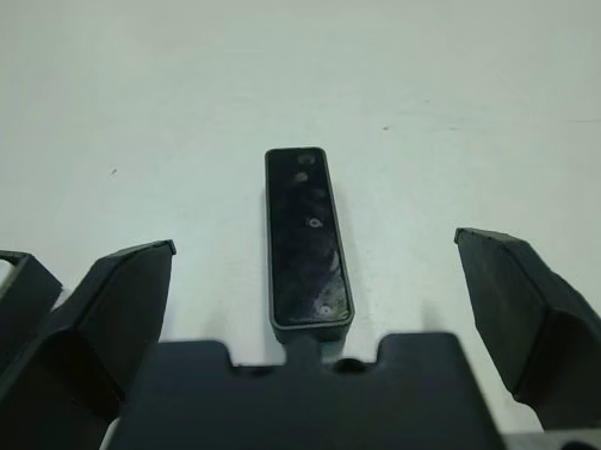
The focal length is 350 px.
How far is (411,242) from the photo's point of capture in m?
0.150

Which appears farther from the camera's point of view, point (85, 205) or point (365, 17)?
point (365, 17)

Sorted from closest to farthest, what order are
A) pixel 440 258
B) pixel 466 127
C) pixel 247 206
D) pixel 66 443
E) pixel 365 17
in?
pixel 66 443, pixel 440 258, pixel 247 206, pixel 466 127, pixel 365 17

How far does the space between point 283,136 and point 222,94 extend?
2.23 inches

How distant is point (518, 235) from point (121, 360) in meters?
0.156

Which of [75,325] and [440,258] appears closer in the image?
[75,325]

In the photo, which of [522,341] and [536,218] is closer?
[522,341]

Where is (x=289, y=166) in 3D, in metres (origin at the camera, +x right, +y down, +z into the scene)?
(-0.005, -0.025, 0.156)

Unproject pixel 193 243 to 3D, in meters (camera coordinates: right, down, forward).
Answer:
(-0.045, 0.008, 0.151)

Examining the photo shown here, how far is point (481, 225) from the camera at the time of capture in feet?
0.509

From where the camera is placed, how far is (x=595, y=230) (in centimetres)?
15.3

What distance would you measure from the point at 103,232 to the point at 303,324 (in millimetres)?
102

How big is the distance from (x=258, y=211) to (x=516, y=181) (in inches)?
5.00

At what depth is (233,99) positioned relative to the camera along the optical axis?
22.3 centimetres

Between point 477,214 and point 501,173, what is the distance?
0.035m

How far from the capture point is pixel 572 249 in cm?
14.6

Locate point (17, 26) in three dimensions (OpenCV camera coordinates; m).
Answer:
(-0.224, -0.157, 0.296)

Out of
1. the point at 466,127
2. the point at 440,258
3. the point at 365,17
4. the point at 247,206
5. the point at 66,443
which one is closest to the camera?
the point at 66,443

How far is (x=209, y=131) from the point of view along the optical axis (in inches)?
7.93

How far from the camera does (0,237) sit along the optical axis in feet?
0.506

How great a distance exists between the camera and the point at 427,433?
4.4 cm

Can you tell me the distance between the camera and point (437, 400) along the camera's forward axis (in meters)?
0.048

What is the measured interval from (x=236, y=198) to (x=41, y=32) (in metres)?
0.247
